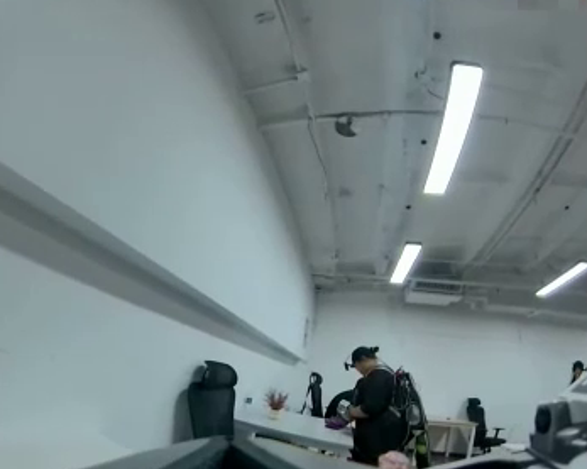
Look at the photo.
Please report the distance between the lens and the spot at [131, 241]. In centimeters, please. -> 76.3 centimeters
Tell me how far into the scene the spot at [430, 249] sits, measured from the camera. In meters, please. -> 4.082 meters
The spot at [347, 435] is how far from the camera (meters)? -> 1.515 meters
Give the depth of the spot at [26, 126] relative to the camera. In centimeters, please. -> 43.3 centimeters
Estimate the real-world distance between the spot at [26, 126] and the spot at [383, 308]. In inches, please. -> 216.1 inches
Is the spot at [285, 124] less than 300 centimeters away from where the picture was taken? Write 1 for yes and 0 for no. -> 1
